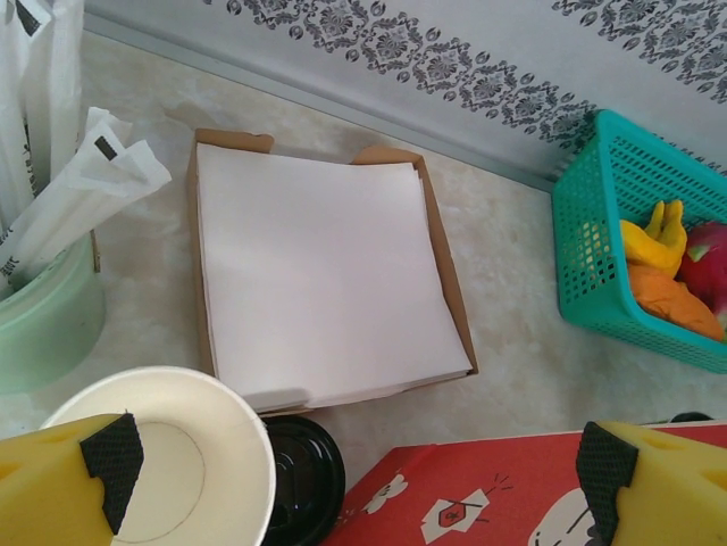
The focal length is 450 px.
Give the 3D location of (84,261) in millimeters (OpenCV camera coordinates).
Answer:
(-122, -7, 199)

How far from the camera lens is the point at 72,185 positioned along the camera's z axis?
0.118 meters

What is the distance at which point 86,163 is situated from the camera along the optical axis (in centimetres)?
14.1

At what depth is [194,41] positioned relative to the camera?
436mm

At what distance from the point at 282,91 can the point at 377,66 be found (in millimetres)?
103

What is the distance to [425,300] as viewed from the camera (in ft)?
1.258

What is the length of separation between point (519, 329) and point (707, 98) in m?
0.333

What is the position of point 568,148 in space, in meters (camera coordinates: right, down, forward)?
(0.273, -0.164, 0.570)

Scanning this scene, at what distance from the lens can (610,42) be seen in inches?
17.00

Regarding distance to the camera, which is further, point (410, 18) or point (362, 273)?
point (410, 18)

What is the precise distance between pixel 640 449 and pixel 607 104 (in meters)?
0.536

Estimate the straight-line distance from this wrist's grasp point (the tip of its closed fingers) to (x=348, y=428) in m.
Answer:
0.280

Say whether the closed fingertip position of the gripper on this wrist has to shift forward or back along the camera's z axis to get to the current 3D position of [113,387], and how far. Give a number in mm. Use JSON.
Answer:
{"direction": "forward", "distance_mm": 74}

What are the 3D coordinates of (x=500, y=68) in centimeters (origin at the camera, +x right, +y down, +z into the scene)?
(15.1, -21.6, 46.2)

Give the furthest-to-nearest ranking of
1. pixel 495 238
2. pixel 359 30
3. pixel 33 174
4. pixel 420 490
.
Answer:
pixel 495 238 → pixel 359 30 → pixel 420 490 → pixel 33 174

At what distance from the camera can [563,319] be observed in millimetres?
509

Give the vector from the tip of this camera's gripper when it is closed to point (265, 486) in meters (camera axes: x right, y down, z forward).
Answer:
(-0.037, 0.049, 0.083)

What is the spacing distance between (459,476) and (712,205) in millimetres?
594

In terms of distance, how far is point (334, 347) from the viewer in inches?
13.15

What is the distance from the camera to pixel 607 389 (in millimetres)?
502

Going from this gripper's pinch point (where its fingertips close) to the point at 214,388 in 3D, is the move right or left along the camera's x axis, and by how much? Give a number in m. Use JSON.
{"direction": "left", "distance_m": 0.058}

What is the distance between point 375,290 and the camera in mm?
367

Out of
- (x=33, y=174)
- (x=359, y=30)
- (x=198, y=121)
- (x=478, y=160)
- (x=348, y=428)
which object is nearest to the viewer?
(x=33, y=174)

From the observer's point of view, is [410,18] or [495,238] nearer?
[410,18]

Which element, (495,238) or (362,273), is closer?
(362,273)

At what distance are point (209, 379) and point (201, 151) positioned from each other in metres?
0.219

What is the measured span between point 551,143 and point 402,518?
0.491 meters
